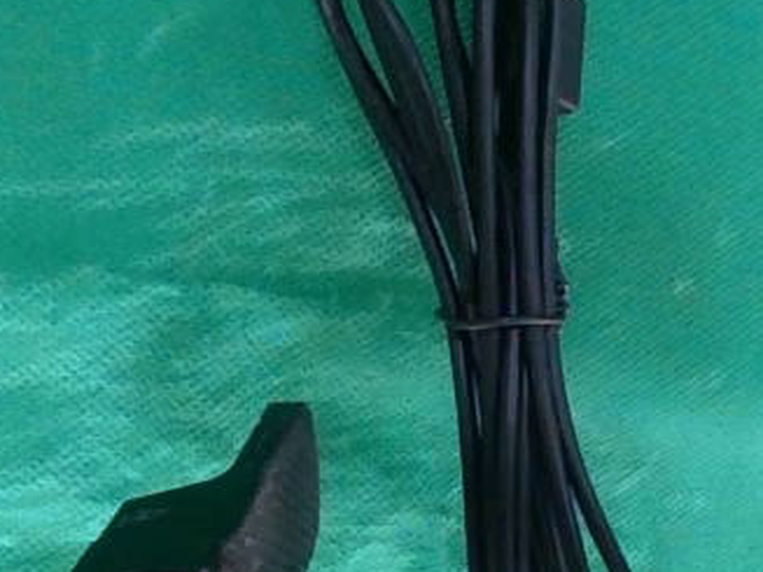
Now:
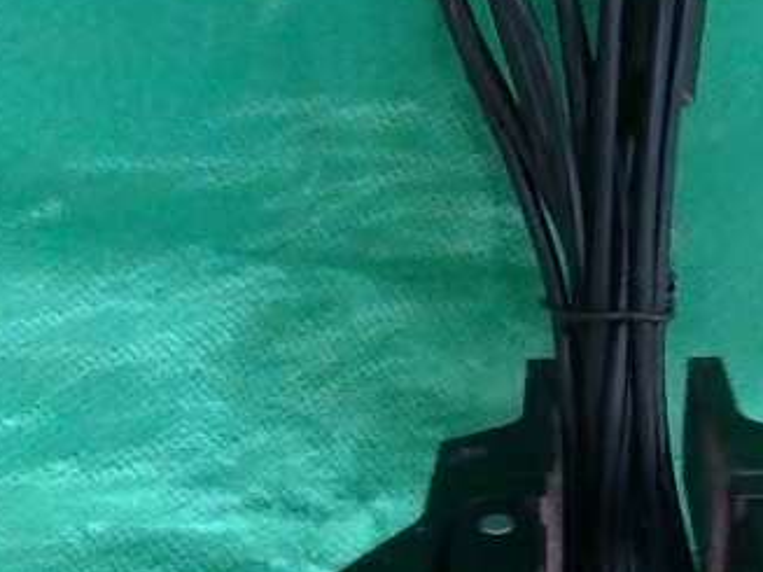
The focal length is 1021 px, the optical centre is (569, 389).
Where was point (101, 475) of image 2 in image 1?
[7, 491]
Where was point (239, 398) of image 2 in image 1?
[141, 413]
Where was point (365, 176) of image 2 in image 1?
[257, 195]
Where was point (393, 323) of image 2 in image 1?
[291, 337]
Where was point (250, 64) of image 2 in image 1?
[137, 89]
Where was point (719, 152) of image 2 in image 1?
[609, 165]
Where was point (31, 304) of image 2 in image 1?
out of view
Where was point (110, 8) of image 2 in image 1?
out of view
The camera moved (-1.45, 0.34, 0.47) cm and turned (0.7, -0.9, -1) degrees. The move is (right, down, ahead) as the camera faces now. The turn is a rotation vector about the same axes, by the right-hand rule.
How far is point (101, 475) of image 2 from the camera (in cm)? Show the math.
Same point in image 1: (7, 491)
Lens distortion: small
Corrected for the turn = (7, 491) rotated by (-0.7, 0.9, 1) degrees = (25, 493)
Parallax in x = 25 - 101 = -76 px
Pixels from centre = 25 - 569 = -544 px
Depth = (focal length * move right - pixels from centre * move ahead) / parallax = (1021 * (-1.45) - (-544) * 0.47) / (-76) = (-1480.45 - (-255.68)) / (-76) = -1224.77 / (-76) = 16.1 cm
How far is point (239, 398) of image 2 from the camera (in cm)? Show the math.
Same point in image 1: (141, 413)
Lens distortion: small
Corrected for the turn = (141, 413) rotated by (-0.7, 0.9, 1) degrees = (159, 418)
Parallax in x = 159 - 239 = -80 px
Pixels from centre = 159 - 569 = -410 px
Depth = (focal length * move right - pixels from centre * move ahead) / parallax = (1021 * (-1.45) - (-410) * 0.47) / (-80) = (-1480.45 - (-192.7)) / (-80) = -1287.75 / (-80) = 16.1 cm
